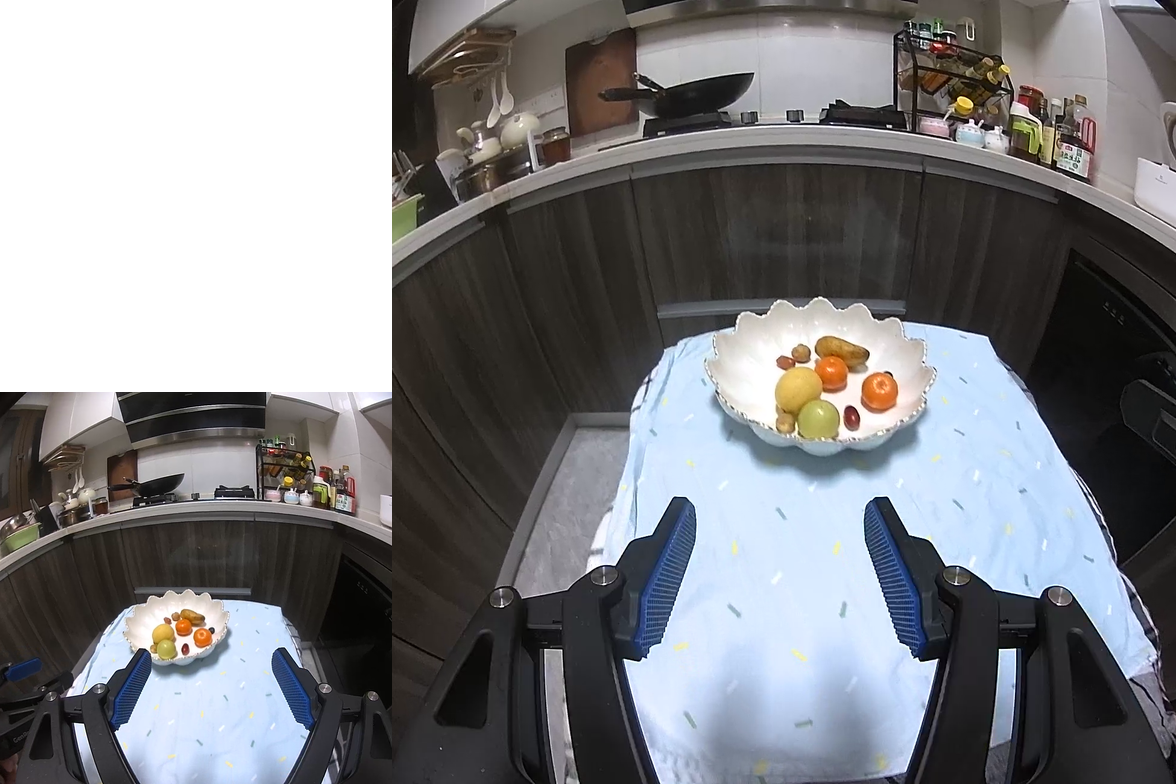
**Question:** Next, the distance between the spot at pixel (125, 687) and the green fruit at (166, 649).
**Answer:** They're about 35.6 cm apart.

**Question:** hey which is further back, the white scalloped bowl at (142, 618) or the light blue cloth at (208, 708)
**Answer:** Farther: the white scalloped bowl

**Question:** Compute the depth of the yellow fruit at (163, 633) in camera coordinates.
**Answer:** 45.3 cm.

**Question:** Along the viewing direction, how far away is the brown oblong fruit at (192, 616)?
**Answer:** It's 51.6 cm away.

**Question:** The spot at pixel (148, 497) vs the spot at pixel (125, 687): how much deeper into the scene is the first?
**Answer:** by 85.2 cm

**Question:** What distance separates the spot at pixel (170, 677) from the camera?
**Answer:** Estimated at 39.1 cm.

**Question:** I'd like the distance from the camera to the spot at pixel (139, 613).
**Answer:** 54.0 cm or so.

